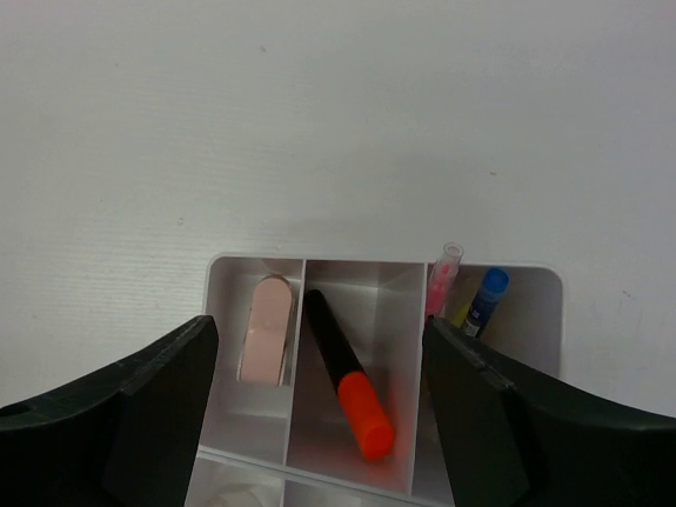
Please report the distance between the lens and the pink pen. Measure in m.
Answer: It's 0.181 m away.
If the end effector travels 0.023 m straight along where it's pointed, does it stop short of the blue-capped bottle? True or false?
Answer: True
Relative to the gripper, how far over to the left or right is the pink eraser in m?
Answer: 0.030 m left or so.
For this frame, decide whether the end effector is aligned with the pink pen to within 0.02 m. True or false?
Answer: False
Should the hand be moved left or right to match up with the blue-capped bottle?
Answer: Right, as far as I can tell.
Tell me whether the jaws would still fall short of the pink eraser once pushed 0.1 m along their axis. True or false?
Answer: False
